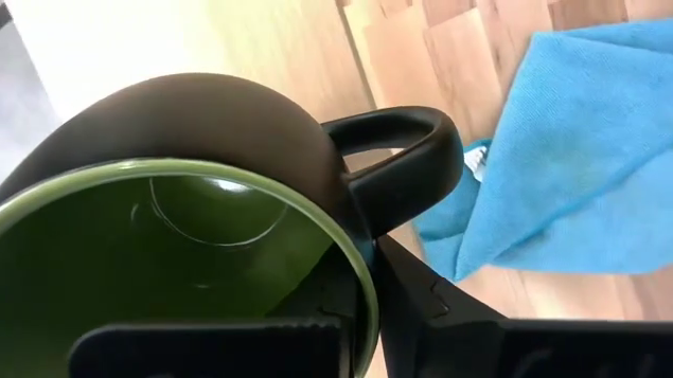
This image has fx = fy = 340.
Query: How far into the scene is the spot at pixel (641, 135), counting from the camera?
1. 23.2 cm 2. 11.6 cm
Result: 1. 23.2 cm
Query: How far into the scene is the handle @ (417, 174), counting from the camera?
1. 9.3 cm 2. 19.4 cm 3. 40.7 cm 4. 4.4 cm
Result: 1. 9.3 cm
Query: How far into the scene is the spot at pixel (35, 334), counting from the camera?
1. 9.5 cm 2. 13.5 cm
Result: 1. 9.5 cm
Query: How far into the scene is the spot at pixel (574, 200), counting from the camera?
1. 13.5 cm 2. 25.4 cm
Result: 2. 25.4 cm
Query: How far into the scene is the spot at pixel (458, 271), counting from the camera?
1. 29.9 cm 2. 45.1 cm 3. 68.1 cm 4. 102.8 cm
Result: 1. 29.9 cm
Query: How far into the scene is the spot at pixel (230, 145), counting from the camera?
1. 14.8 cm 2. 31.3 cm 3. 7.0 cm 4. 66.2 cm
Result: 3. 7.0 cm
